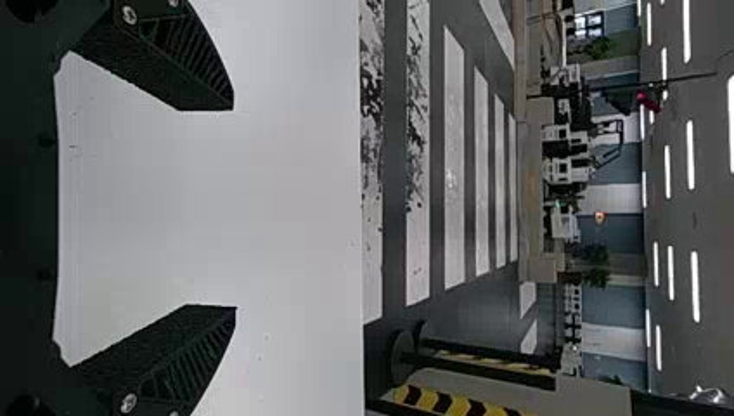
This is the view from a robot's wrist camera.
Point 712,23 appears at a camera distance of 18.4 ft.
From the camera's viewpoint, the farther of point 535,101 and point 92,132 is point 535,101.
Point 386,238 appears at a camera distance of 7.4 ft.
